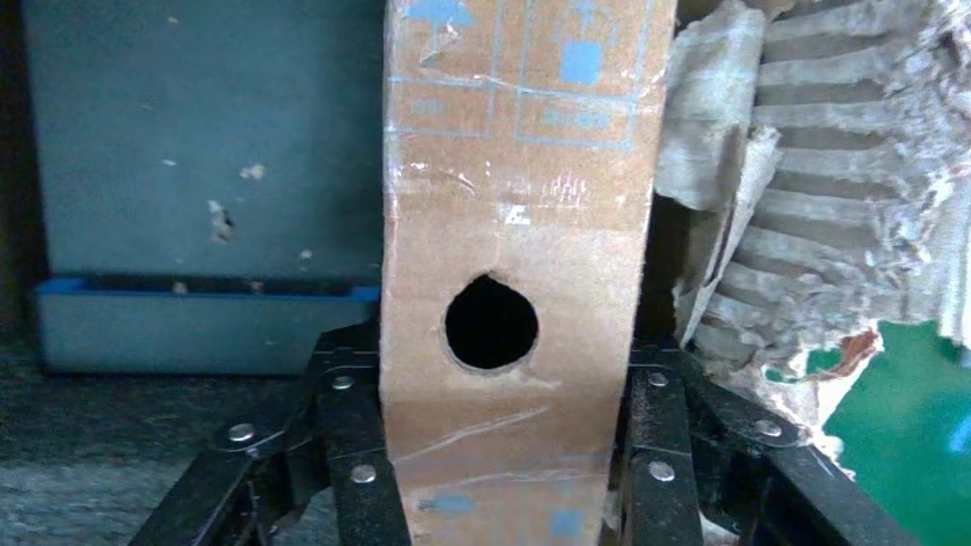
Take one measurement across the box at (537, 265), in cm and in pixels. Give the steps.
Real size ≈ 4.8 cm
Edges: (383, 263), (641, 267)
Size in pixels = √((641 − 383)² + (267 − 263)²) = 258 px
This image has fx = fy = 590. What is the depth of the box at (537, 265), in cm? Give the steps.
Distance = focal length × real size / size in pixels = 590 × 4.8 / 258 = 11.0 cm
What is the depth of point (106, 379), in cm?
24.1
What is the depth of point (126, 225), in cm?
23.1
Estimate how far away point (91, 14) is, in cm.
20.9
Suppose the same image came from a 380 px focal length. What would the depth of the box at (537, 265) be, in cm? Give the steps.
Distance = focal length × real size / size in pixels = 380 × 4.8 / 258 = 7.1 cm
